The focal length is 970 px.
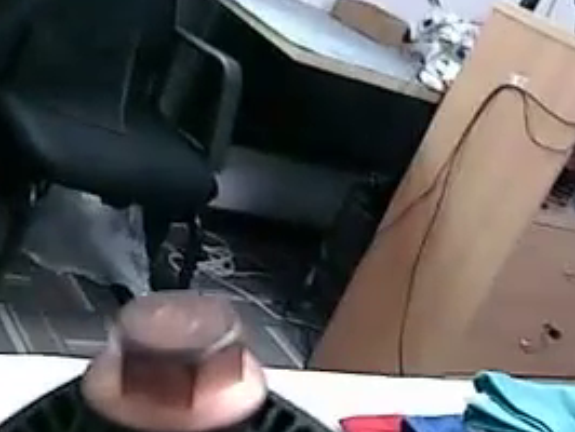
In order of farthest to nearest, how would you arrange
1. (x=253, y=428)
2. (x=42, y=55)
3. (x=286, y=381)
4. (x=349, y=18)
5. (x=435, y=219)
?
(x=349, y=18) > (x=435, y=219) > (x=42, y=55) > (x=286, y=381) > (x=253, y=428)

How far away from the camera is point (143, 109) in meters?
2.00

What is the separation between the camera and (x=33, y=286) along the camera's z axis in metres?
1.91

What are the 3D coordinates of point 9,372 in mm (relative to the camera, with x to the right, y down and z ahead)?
(-148, 84, 511)

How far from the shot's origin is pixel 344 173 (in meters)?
2.41

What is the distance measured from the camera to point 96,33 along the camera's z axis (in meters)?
1.82

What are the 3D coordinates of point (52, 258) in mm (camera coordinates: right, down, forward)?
(-487, 87, 1995)

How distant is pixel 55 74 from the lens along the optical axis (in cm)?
178.3

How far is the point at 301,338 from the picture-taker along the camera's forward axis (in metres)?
2.21

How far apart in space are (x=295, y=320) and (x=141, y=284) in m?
0.41

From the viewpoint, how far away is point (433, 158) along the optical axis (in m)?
2.00

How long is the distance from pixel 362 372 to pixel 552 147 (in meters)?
0.62

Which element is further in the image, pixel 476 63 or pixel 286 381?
pixel 476 63

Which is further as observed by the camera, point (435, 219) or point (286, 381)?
point (435, 219)

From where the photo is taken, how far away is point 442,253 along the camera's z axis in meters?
1.96

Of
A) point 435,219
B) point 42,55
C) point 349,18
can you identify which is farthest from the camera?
point 349,18

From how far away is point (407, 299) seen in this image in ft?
6.60

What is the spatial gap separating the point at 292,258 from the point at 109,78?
2.797 feet

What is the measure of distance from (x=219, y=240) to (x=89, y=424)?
2.32m

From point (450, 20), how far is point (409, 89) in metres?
0.25

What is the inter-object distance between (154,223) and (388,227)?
0.50 m

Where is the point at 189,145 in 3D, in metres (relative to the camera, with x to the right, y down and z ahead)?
(-0.193, -0.138, 1.908)

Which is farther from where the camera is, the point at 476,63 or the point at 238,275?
the point at 238,275
